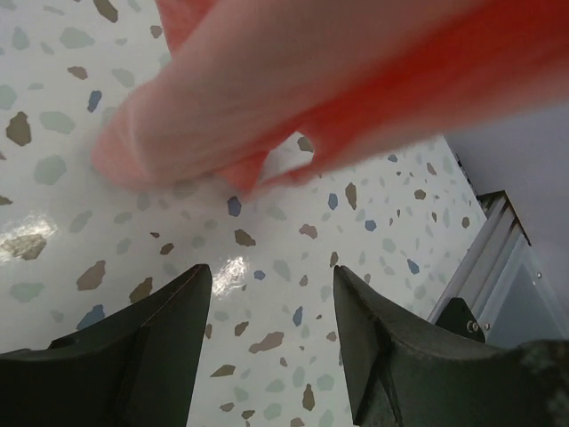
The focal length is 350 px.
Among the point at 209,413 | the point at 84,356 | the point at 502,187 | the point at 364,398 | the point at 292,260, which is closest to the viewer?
the point at 84,356

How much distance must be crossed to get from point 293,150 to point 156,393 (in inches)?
9.76

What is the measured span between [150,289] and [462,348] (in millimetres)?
206

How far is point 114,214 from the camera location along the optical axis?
222 mm

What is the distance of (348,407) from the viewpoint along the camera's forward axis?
0.299 m

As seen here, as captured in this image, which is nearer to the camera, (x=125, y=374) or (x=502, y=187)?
(x=125, y=374)

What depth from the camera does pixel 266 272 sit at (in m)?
0.276

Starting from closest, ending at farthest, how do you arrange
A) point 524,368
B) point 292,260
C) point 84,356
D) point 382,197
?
1. point 524,368
2. point 84,356
3. point 292,260
4. point 382,197

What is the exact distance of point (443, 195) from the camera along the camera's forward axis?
42.3cm

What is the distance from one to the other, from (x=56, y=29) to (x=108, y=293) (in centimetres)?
17.2

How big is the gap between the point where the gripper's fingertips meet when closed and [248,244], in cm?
12.6

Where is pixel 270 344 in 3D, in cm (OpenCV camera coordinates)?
(-1.5, 10.0, 26.8)

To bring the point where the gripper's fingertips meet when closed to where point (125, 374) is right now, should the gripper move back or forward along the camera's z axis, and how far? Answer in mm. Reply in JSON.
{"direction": "back", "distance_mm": 78}

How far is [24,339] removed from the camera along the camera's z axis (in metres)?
0.188

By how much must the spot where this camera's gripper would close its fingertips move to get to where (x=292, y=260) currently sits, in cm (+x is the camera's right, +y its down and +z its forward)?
(1.0, 1.2, 14.3)

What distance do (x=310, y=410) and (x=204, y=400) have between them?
9.2 centimetres

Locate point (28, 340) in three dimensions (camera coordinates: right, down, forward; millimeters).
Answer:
(-144, 68, 189)

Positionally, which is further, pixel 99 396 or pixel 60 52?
pixel 60 52

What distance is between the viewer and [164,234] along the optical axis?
0.238m

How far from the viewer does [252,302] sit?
0.872 feet

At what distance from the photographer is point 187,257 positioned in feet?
0.800

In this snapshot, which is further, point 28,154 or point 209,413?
point 209,413

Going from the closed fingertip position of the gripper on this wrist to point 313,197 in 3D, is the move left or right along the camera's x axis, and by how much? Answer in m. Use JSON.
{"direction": "right", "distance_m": 0.029}

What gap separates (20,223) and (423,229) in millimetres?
363

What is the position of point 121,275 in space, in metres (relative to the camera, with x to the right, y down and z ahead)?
(-0.107, 0.037, 0.219)

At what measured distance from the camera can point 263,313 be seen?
0.269 m

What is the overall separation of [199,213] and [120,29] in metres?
0.141
